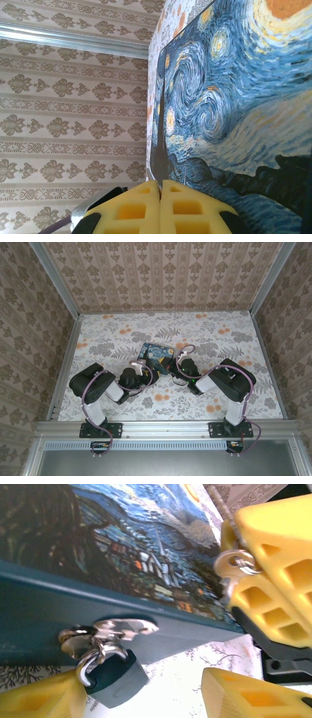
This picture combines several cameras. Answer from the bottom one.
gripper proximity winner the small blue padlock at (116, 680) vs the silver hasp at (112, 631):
The small blue padlock
